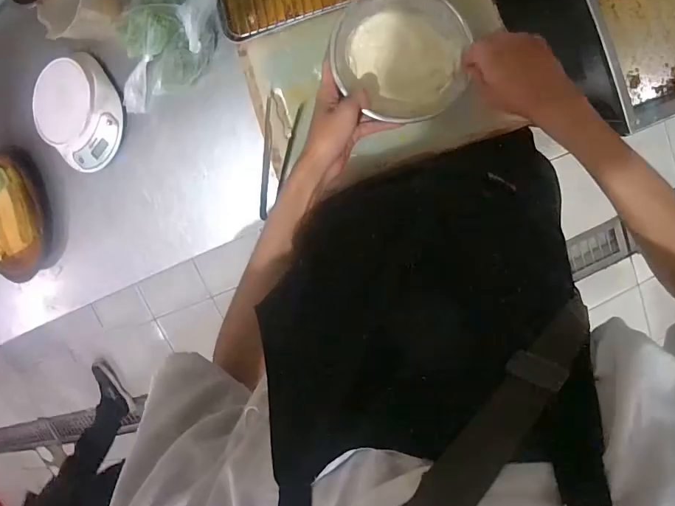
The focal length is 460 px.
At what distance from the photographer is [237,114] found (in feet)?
2.061

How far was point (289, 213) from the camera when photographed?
1.598ft

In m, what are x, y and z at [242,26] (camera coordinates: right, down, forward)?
(-0.149, -0.313, 0.584)

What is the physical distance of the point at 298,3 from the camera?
22.45 inches

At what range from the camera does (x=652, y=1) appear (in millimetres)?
552

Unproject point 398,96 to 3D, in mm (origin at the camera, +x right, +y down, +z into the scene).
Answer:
(77, -204, 569)

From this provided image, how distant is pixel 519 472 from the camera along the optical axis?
0.195 metres

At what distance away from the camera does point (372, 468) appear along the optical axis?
212mm

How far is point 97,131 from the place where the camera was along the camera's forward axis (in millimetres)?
631

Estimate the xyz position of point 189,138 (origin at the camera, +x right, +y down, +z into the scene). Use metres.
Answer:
(-0.229, -0.162, 0.648)

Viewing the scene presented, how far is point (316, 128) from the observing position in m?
0.487

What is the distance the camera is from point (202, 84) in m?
0.621
